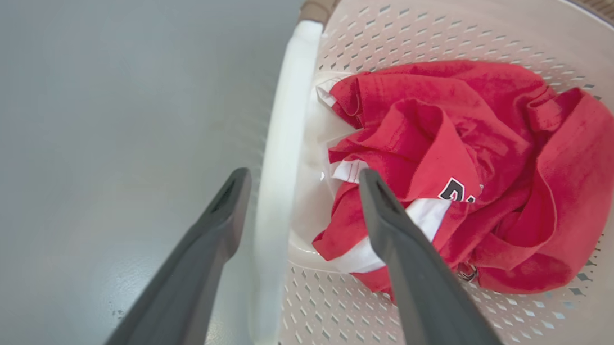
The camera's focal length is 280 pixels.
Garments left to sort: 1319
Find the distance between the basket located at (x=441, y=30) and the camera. 16.1 centimetres
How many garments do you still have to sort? You still have 1319 garments to sort.
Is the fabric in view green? No, it's red and white.
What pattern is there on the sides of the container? Rows of small holes.
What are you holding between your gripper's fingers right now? You don't appear to be holding anything; the basket's rim just passes through the view between your fingers.
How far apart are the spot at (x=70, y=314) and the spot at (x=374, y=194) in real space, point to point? 26.3 centimetres
